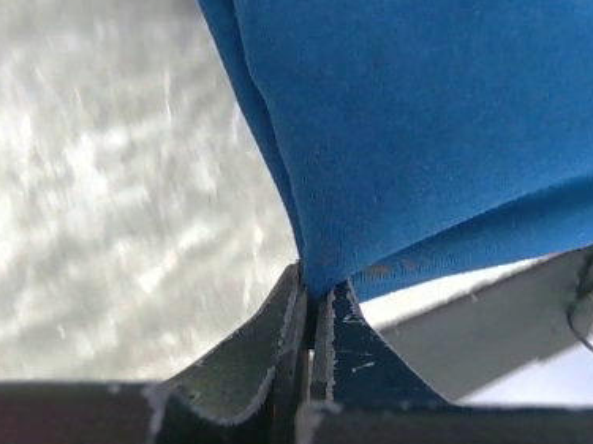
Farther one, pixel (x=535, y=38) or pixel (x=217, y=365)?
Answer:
Pixel (x=535, y=38)
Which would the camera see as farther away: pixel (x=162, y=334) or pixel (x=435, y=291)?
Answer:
Pixel (x=435, y=291)
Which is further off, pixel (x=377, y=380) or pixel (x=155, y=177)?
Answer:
Pixel (x=155, y=177)
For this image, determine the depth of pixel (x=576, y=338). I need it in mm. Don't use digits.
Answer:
Five hundred thirty-seven millimetres
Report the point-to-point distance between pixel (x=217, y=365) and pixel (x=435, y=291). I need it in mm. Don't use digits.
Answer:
Three hundred twenty-four millimetres
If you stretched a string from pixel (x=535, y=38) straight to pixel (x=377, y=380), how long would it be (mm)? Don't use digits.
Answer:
One hundred seventy millimetres
